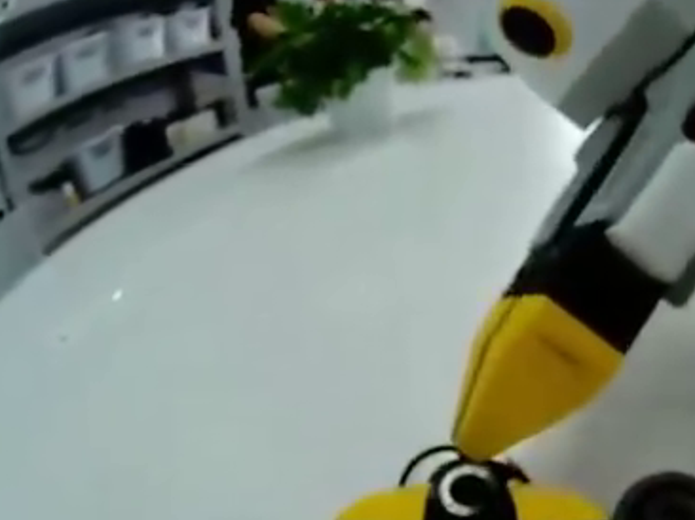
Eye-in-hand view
Q1. The surface at (365, 300) is how far from the camera? Give it in centimeters.
A1. 26.4 cm.

Q2. Is the distance from the camera to the surface at (338, 207) smaller than the distance from the camera to the surface at (688, 2)?
A2. No.

Q3. Check whether the distance from the camera to the surface at (399, 405) exceeds 7 cm.
A3. Yes.

Q4. What's the range from the camera to the surface at (563, 42)? Give it in centimeters.
A4. 10.5 cm.

Q5. Tell me how far into the scene the surface at (321, 90) sits, measured from the camera. Give it in centimeters.
A5. 71.7 cm.

